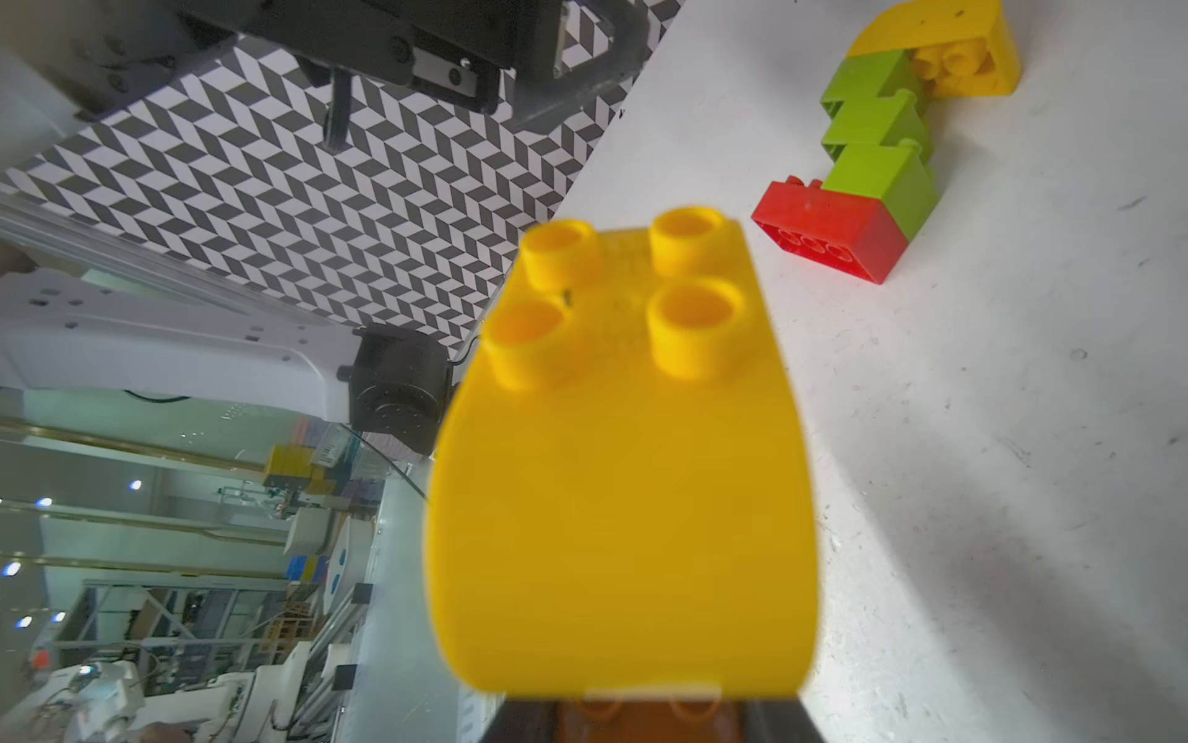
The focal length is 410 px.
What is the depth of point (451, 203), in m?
0.565
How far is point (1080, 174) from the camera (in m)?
0.137
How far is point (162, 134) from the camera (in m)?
0.466
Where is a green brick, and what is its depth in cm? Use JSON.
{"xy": [876, 171], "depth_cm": 15.9}
